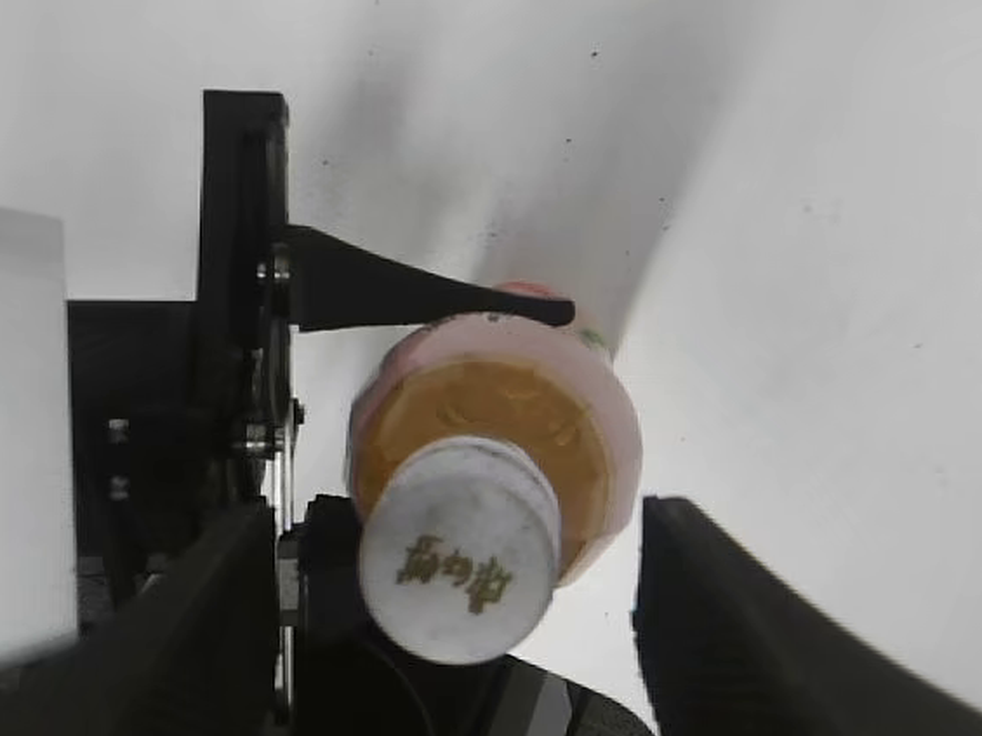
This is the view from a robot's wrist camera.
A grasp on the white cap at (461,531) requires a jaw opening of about 0.03 m.
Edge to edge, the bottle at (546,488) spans 0.06 m.
